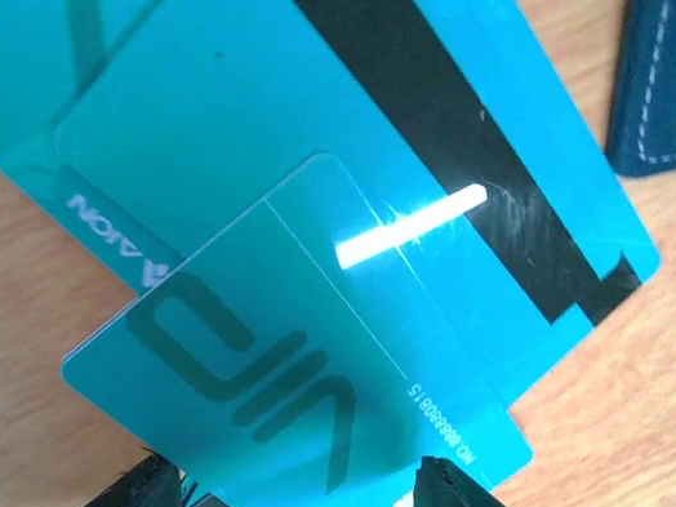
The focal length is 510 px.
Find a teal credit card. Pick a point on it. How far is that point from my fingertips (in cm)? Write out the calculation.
Where the fingertips would meet: at (297, 484), depth: about 9.5 cm
Teal credit card: at (267, 368), depth: about 8.7 cm
Ahead = object depth - fingertip depth = 8.7 - 9.5 = -0.8 cm
Right of the fingertips: about -0.5 cm
Down from the fingertips: about -2.3 cm
Distance = sqrt(ahead^2 + right^2 + down^2) = sqrt((-0.8)^2 + (-0.5)^2 + (-2.3)^2) = 2.5 cm
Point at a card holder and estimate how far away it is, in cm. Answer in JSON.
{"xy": [666, 29], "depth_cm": 7.5}
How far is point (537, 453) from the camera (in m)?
0.12
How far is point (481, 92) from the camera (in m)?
0.08
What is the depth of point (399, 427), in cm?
9.9
